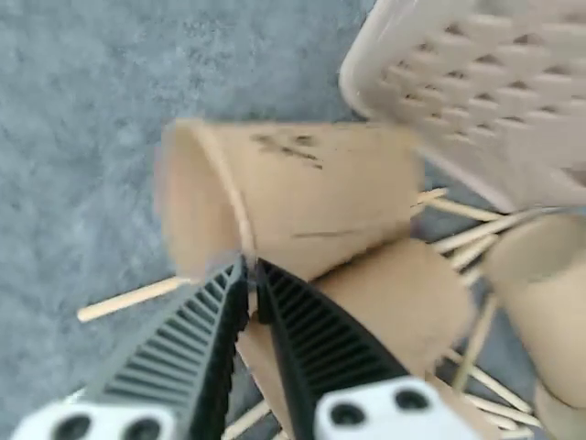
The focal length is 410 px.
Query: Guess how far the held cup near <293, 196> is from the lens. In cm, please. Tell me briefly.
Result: The held cup near <293, 196> sits 14.5 centimeters from the camera.
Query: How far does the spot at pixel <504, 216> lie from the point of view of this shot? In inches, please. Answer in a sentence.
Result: In camera coordinates, the spot at pixel <504, 216> has a depth of 9.4 inches.
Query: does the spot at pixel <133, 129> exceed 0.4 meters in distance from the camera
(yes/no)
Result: No
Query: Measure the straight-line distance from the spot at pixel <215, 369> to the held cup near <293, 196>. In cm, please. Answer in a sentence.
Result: The vector from the spot at pixel <215, 369> to the held cup near <293, 196> has a length of 6.9 centimeters.
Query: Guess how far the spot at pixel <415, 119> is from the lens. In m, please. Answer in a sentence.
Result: Relative to the camera, the spot at pixel <415, 119> sits at a depth of 0.204 meters.
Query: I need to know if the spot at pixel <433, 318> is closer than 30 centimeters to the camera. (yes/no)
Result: Yes
